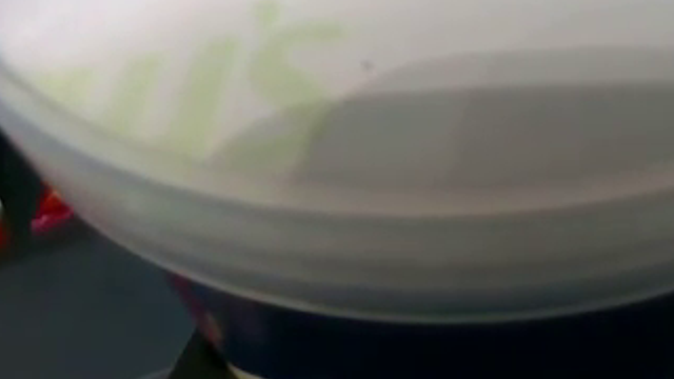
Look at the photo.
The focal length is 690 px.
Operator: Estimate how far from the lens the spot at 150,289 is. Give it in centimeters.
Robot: 42.4 cm.
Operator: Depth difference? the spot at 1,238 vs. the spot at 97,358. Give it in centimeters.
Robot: 11.3 cm.
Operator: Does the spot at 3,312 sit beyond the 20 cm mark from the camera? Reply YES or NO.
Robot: YES.
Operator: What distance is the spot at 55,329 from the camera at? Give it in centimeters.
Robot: 42.3 cm.
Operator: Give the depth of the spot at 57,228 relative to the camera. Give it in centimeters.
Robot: 49.9 cm.
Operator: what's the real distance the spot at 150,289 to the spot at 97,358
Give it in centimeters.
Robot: 4.9 cm.
